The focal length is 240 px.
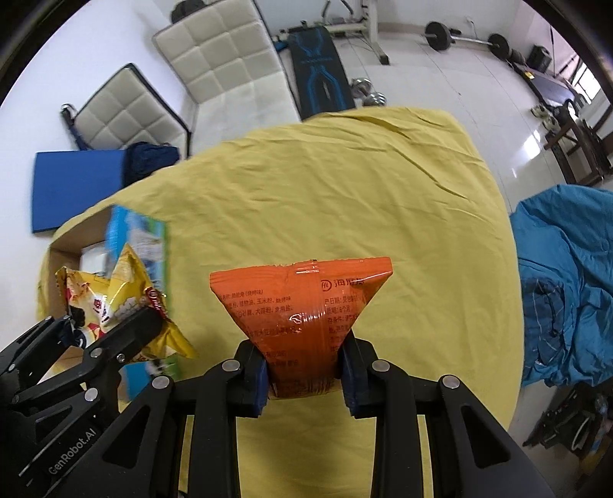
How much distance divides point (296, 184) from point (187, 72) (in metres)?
0.834

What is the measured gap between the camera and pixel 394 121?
0.281m

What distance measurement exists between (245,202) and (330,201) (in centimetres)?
11.2

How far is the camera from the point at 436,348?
22.9 centimetres

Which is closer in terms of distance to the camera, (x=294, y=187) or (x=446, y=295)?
(x=446, y=295)

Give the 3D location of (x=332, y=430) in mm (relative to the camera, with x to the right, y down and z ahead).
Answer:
(35, 215, 238)

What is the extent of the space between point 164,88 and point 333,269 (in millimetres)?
1002

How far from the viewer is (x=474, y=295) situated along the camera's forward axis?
0.743ft

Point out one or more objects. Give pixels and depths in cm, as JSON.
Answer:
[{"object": "wrinkled yellow cloth", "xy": [345, 199], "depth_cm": 27.7}, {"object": "orange snack bag", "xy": [302, 306], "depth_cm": 8.6}]

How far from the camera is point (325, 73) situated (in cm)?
99.5

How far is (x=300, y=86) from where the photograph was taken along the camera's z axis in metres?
1.020

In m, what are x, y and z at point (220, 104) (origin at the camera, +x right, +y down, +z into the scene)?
(-0.342, -0.624, 0.752)

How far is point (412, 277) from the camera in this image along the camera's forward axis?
248 millimetres

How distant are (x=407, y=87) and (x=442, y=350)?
4.925 feet

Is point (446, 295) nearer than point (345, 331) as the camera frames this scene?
No

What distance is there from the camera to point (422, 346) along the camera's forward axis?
0.233 metres

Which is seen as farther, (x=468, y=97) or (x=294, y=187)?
(x=468, y=97)

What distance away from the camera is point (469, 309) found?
0.226m
